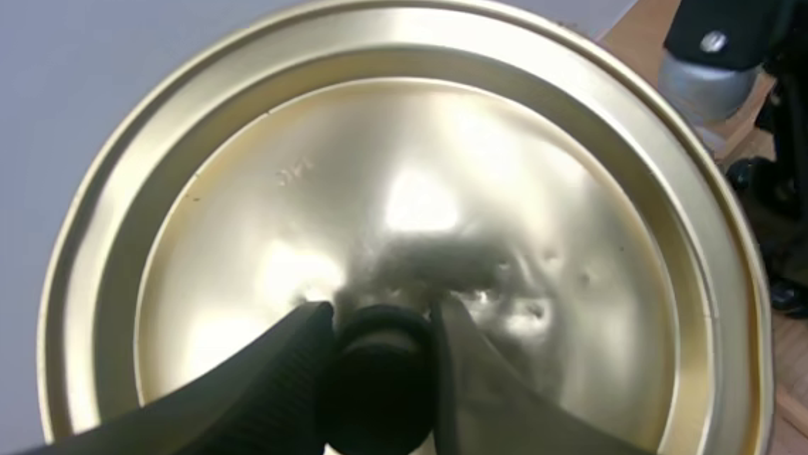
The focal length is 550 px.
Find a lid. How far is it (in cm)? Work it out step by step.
Location: (369, 148)
Edges: (79, 194), (763, 282)
Size in the image = sqrt((763 - 79)^2 + (282 - 194)^2) = 690 px
Real size: about 15.9 cm
Depth = focal length * real size / size in the image = 550 * 15.9 / 690 = 12.7 cm
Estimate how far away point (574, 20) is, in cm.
45.7
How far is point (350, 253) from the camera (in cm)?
13.7
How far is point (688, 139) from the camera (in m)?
0.123
